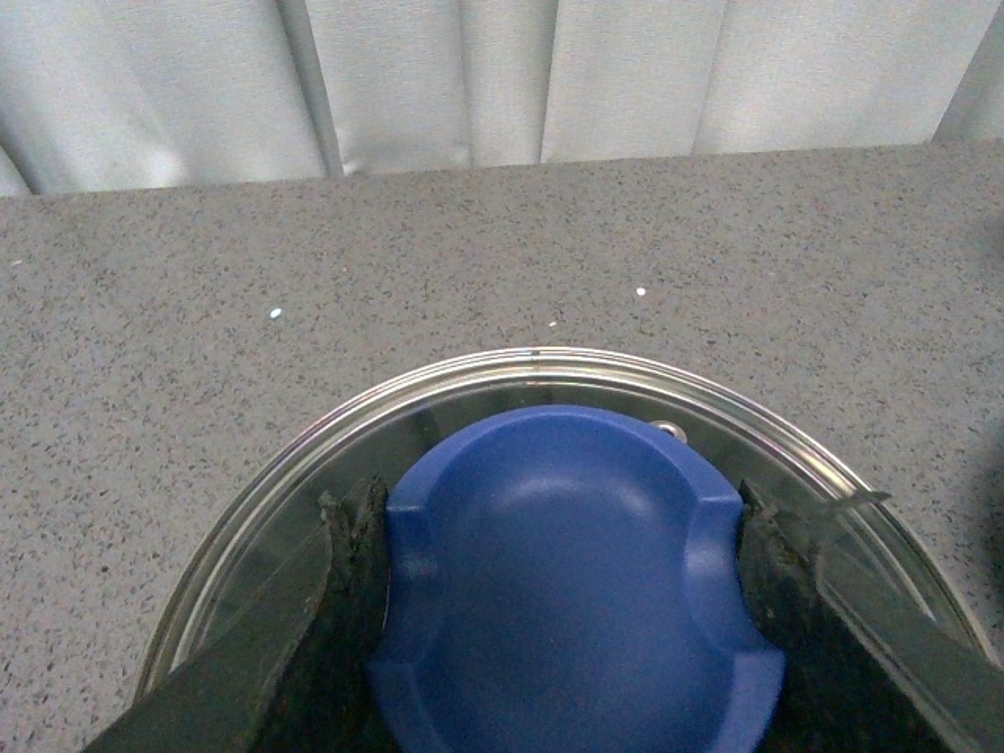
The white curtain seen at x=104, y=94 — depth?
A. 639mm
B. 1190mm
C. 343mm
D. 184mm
C
